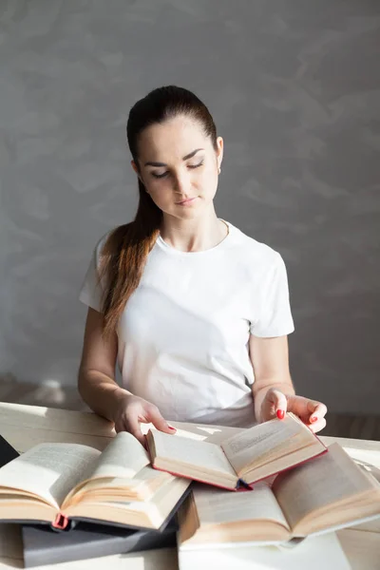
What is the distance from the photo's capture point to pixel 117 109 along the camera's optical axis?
10.8 feet

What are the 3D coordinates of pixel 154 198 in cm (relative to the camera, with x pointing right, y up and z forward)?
(-7, 18, 142)

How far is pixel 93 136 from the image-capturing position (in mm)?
3336

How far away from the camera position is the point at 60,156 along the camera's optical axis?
11.2 feet

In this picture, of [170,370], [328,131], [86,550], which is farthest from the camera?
[328,131]

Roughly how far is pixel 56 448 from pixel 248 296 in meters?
0.60

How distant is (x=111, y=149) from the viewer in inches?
131

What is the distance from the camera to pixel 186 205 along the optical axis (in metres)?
1.40

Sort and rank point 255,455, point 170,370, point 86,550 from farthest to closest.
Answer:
point 170,370, point 255,455, point 86,550

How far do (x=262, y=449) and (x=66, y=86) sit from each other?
2729mm

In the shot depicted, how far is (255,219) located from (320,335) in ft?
2.06

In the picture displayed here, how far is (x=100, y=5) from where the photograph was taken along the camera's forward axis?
10.6 feet

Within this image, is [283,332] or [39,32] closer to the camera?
[283,332]

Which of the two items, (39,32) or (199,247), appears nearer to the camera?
(199,247)

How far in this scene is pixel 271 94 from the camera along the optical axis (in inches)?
120

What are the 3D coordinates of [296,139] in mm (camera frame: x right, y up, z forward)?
(483, 659, 3059)

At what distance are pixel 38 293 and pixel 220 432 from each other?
2499 millimetres

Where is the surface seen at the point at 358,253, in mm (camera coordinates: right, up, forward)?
(770, 145, 3090)

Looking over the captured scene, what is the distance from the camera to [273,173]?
3.12 meters

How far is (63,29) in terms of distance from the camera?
3.30 metres

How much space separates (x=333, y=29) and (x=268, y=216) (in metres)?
0.86

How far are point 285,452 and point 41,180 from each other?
9.03 feet

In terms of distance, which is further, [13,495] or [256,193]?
[256,193]
